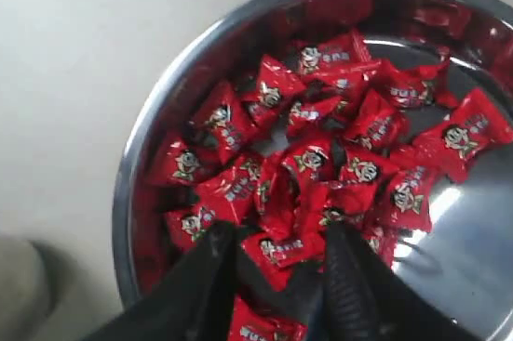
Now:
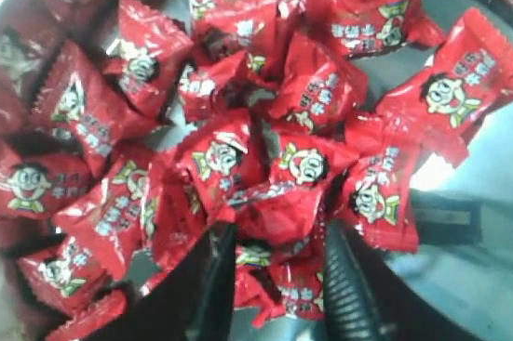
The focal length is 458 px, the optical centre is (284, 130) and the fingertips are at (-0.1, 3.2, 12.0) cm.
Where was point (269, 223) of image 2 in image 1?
[342, 202]
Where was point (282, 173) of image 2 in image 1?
[348, 174]
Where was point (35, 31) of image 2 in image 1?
[206, 69]
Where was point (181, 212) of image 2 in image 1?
[282, 191]
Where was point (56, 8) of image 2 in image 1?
[221, 57]
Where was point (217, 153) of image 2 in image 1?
[309, 157]
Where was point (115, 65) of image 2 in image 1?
[250, 96]
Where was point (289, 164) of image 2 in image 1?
[354, 169]
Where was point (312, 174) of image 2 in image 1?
[369, 176]
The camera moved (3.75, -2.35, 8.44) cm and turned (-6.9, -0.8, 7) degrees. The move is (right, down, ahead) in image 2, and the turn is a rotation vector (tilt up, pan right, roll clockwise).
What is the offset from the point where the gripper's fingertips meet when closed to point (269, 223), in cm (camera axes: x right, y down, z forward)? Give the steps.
Match in image 1: (342, 202)
Lens distortion: small
Without the rotation = (342, 202) rotated by (6.9, 0.8, -7) degrees = (353, 139)
Shift in x = 353 - 269 = 84 px
Pixels from centre = 353 - 284 = 69 px
Depth = (focal length * move right - pixels from centre * move ahead) / shift = (458 * 3.75 - 69 * 8.44) / 84 = (1717.5 - 582.36) / 84 = 1135.14 / 84 = 13.5 cm
Right of the camera = (x - centre x) * depth / focal length = (269 - 284) * 13.5 / 458 = -0.4 cm
Down from the camera = (y - centre y) * depth / focal length = (223 - 130) * 13.5 / 458 = 2.7 cm
Offset = (right, down, depth) - fingertips = (-0.4, 2.7, 13.5) - (-0.1, 3.2, 12.0) = (-0.3, -0.5, 1.5) cm
Between the fingers? no
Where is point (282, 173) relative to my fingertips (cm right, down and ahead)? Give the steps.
Match in image 1: (348, 174)
Lens distortion: small
Without the rotation = (348, 174) rotated by (6.9, 0.8, -7) degrees = (356, 110)
Shift in x = 356 - 282 = 74 px
Pixels from centre = 356 - 284 = 72 px
Depth = (focal length * move right - pixels from centre * move ahead) / shift = (458 * 3.75 - 72 * 8.44) / 74 = (1717.5 - 607.68) / 74 = 1109.82 / 74 = 15.0 cm
Right of the camera = (x - centre x) * depth / focal length = (282 - 284) * 15.0 / 458 = -0.1 cm
Down from the camera = (y - centre y) * depth / focal length = (173 - 130) * 15.0 / 458 = 1.4 cm
Offset = (right, down, depth) - fingertips = (-0.1, 1.4, 15.0) - (-0.1, 3.2, 12.0) = (0.0, -1.8, 3.0) cm
Between the fingers? no
